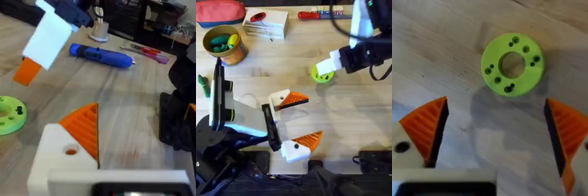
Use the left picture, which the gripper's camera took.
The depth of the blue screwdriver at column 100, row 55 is 25 inches.
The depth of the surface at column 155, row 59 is 31 inches.
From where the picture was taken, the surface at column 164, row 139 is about 16 inches away.
